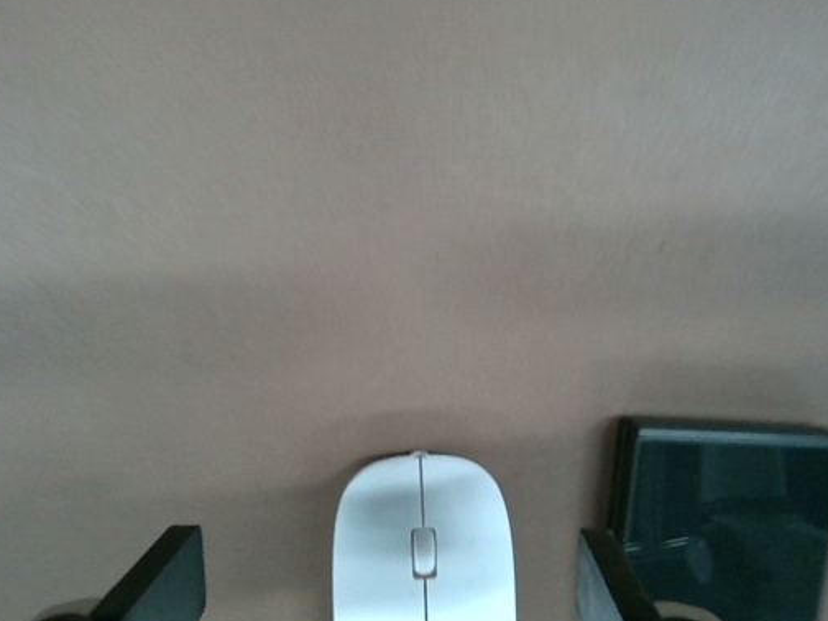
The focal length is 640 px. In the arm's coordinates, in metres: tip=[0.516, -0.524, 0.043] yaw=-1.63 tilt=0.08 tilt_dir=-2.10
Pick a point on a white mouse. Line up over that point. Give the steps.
White mouse: at (426, 590)
Where the gripper would land: (390, 516)
Gap right in the image ~ 0.010 m
Gap up in the image ~ -0.022 m
Image right, in the arm's axes = (cos(yaw), sin(yaw)) = (cos(-1.63), sin(-1.63)) = (-0.059, -0.998)
Image up, in the arm's axes = (-sin(yaw), cos(yaw)) = (0.998, -0.059)
Move = gap right * image right + gap up * image up = 0.010 * (-0.059, -0.998) + (-0.022) * (0.998, -0.059) = (-0.023, -0.009) m
Target = tip + move = (0.516, -0.524) + (-0.023, -0.009) = (0.493, -0.533) m
Distance to move = sqrt((-0.023)**2 + (-0.009)**2) = 0.025 m
Lined up to begin with (within 0.02 m)? 0.025 >= 0.02, so no
